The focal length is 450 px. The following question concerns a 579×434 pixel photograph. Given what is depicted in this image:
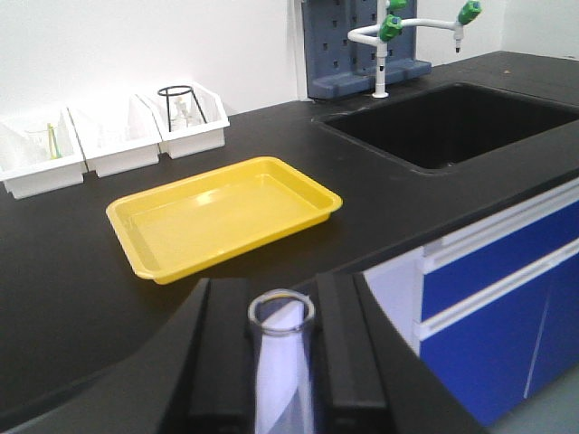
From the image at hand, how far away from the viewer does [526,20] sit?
5.146 ft

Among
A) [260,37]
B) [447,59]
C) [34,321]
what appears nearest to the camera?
[34,321]

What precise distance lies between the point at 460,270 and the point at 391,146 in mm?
579

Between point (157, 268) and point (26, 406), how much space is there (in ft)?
0.739

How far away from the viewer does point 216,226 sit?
0.737 m

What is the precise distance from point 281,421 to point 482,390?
1.105m

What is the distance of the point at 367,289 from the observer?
0.113 m

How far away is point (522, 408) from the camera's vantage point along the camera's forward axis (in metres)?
1.208

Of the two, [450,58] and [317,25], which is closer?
[317,25]

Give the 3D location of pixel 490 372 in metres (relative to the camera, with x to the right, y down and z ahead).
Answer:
(0.472, 0.396, 1.012)

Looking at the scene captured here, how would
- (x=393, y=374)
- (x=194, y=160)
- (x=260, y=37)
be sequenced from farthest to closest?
(x=260, y=37) → (x=194, y=160) → (x=393, y=374)

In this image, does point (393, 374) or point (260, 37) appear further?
point (260, 37)

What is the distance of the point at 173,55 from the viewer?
44.90 inches

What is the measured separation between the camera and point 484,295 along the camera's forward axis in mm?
871

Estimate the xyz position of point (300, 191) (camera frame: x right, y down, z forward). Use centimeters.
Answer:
(3.6, -1.1, 80.0)

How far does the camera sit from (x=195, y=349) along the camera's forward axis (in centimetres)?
9.2

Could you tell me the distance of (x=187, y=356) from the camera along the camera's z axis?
8.5cm

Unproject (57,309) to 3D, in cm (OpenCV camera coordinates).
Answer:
(-29.6, 14.9, 59.3)

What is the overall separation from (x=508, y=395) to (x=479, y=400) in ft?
0.420

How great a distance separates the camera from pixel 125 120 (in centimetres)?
113.1

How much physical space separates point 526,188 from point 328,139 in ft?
1.399

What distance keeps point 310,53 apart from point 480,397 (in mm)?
986

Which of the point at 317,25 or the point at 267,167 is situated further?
the point at 317,25
